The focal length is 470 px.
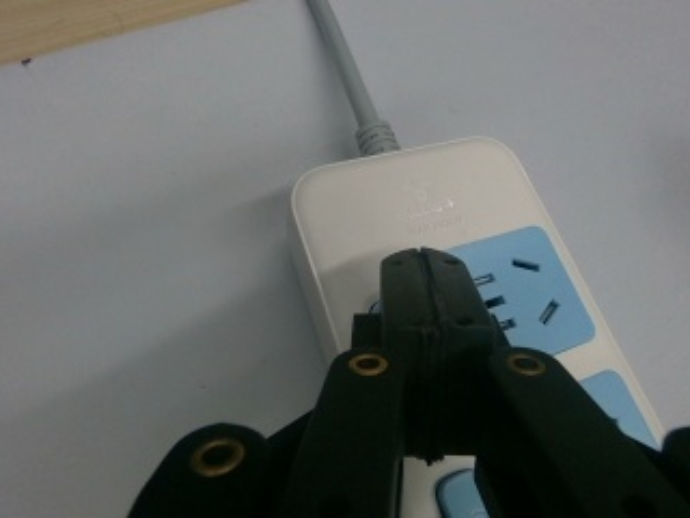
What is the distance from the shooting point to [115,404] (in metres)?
0.125

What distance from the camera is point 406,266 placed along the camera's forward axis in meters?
0.092

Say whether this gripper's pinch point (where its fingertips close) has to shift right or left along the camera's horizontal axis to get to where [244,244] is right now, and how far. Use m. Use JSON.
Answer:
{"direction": "left", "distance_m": 0.048}

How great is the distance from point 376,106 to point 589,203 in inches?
3.46

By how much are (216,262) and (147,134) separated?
5.1 centimetres

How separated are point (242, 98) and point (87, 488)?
12.6 centimetres

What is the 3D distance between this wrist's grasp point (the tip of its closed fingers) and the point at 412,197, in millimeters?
27

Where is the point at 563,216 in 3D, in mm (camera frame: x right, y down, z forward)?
(80, -15, 166)

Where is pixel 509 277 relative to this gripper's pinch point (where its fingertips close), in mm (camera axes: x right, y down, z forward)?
(26, -3, 6)

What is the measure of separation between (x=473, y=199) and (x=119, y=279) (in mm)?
103

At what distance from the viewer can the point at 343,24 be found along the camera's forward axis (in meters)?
0.189

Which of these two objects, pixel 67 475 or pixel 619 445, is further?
pixel 67 475

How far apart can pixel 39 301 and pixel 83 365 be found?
2.3cm

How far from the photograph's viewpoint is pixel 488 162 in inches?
5.23

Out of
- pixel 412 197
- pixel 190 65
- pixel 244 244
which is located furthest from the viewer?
pixel 190 65

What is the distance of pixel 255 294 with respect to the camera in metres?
0.140

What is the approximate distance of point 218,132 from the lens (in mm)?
161

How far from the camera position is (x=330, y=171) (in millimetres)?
126

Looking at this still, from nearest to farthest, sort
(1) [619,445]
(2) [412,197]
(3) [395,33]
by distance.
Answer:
(1) [619,445], (2) [412,197], (3) [395,33]

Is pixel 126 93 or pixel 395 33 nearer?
pixel 126 93

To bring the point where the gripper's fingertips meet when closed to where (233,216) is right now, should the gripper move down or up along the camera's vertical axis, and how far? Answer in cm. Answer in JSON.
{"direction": "up", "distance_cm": 2.1}

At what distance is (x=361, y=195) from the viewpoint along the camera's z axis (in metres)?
0.124

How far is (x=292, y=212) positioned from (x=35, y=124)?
96 mm

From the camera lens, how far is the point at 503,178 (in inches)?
5.17

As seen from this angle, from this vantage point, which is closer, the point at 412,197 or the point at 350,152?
the point at 412,197

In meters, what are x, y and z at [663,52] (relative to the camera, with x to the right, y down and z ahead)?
(0.149, -0.097, 0.209)

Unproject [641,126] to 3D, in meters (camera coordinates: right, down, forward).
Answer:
(0.125, -0.056, 0.189)
